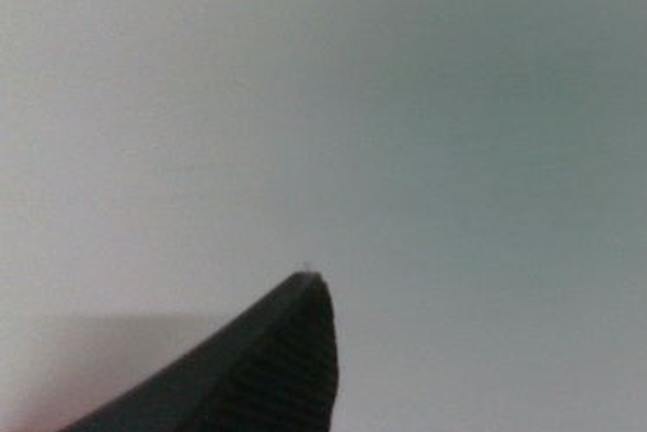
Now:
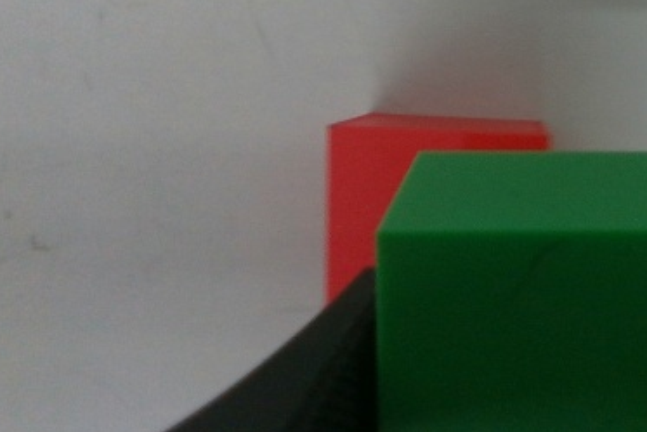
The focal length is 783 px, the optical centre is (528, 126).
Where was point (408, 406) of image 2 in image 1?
moved
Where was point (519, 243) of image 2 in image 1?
moved
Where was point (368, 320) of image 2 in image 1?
on the gripper
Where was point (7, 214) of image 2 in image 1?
out of view
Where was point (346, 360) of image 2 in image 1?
on the gripper
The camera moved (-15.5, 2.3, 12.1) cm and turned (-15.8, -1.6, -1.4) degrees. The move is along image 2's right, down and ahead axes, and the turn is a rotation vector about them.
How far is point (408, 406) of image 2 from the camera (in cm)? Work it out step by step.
In image 1: it moved, so can't triangulate
Estimated depth: about 9.6 cm
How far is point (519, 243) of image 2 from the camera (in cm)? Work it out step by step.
In image 1: it moved, so can't triangulate
Estimated depth: about 9.4 cm
